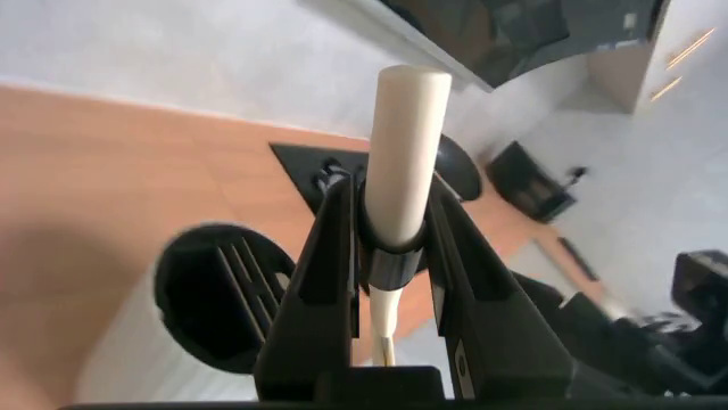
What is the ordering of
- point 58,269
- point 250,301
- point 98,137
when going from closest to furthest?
point 250,301, point 58,269, point 98,137

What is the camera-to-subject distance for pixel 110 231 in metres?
0.47

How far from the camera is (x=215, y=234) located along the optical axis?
32.7 cm

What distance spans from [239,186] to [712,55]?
2.31 m

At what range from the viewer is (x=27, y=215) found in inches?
16.64

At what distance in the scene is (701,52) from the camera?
1.60m

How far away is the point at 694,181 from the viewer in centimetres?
183.2

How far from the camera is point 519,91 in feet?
5.31

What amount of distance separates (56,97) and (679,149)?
2.45 meters

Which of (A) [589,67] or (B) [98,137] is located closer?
(B) [98,137]

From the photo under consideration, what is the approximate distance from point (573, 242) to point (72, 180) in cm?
227.5

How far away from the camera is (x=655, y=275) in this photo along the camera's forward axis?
192.2 centimetres

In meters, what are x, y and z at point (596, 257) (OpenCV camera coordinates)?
(1.308, 0.264, 2.050)

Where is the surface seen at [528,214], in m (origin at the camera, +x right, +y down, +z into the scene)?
(0.871, 0.022, 1.936)

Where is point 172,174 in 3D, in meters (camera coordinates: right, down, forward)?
(-0.314, -0.059, 0.613)

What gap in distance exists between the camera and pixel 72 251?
1.405 ft

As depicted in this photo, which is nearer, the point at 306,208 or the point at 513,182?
the point at 306,208

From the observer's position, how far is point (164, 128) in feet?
2.21

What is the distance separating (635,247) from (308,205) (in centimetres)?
196.5

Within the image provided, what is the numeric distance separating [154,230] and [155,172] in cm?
11.9

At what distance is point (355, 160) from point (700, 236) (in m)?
1.90

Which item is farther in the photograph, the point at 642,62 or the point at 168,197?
the point at 642,62

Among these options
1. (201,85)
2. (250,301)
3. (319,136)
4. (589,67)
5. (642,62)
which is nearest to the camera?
(250,301)
